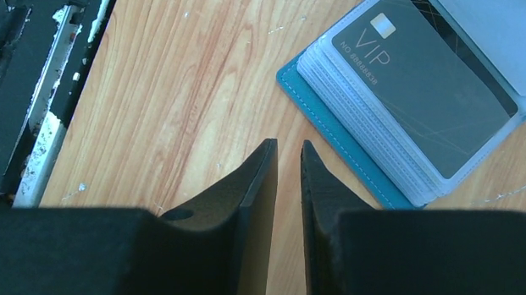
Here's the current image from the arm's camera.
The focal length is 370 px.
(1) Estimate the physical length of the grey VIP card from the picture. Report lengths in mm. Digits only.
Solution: 84
